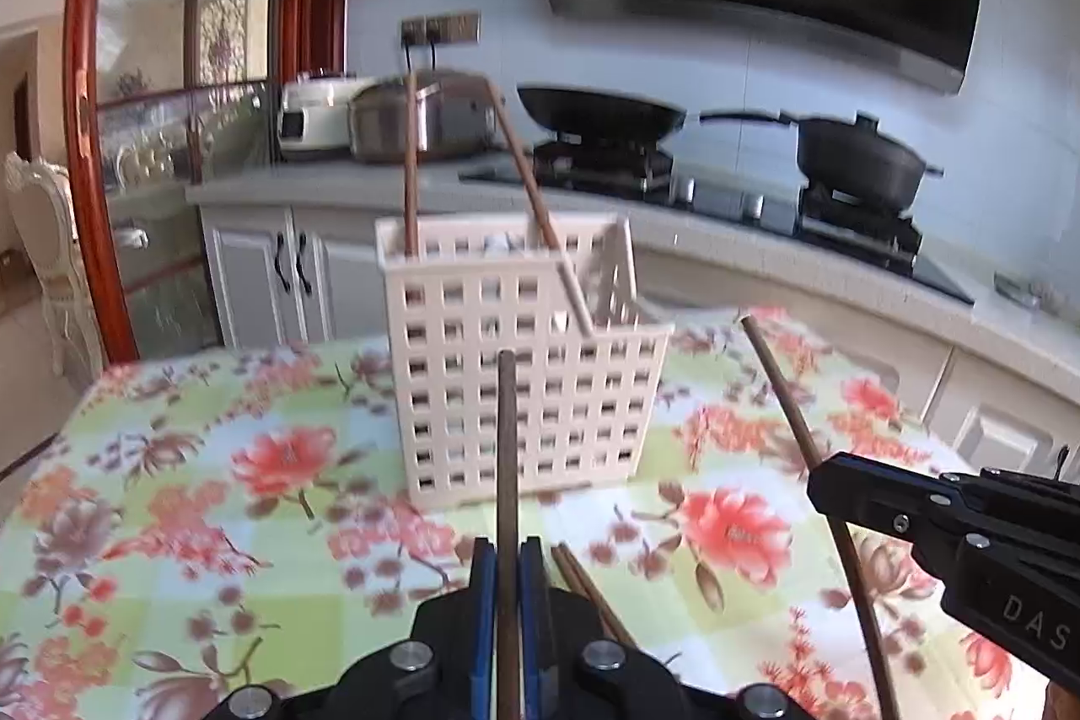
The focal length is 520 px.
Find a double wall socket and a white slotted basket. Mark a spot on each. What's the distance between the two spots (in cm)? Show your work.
Double wall socket: at (447, 26), depth ≈ 108.5 cm
White slotted basket: at (484, 285), depth ≈ 22.5 cm
Gap in the image plane ≈ 102.4 cm
Depth gap = 108.5 - 22.5 = 86.0 cm
Total distance = √(gap in the image plane² + depth gap²) = √(102.4² + 86.0²) = 133.7 cm
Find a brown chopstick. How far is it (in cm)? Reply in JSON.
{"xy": [840, 529], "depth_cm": 15.0}
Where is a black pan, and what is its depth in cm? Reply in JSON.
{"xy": [582, 114], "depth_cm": 73.7}
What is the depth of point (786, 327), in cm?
56.2
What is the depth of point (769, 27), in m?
0.710
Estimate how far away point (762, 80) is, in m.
0.847
